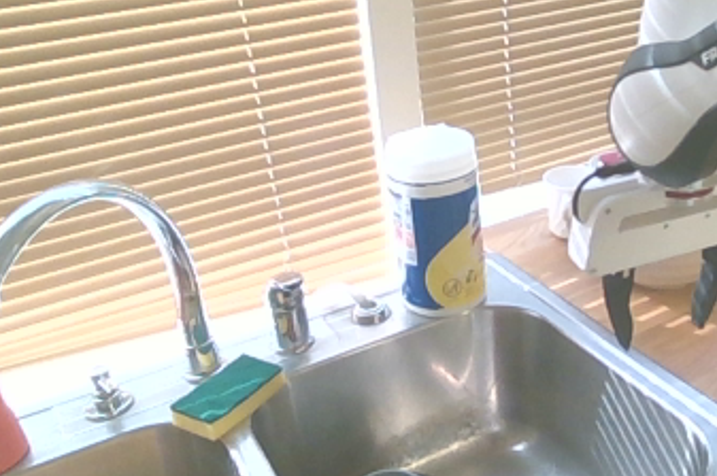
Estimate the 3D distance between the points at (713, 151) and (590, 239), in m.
0.182
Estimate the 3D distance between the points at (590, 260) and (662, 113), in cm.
20.5
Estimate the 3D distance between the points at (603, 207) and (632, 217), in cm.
3.6
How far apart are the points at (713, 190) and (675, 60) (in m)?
0.234
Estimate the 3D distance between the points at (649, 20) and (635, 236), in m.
0.187
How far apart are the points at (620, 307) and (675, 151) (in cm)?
25.4
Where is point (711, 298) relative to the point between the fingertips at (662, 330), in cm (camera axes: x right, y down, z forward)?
4.5, -3.2, -0.8
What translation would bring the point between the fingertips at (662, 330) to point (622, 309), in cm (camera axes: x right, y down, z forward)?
-4.7, -2.8, -4.8
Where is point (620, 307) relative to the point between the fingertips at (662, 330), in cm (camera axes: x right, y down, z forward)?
-4.9, -2.9, -4.5
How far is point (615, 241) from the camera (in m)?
0.727
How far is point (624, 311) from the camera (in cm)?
77.4
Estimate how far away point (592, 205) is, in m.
0.710
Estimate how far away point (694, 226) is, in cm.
75.6
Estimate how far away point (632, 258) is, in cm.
74.3
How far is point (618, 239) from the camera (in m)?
0.727
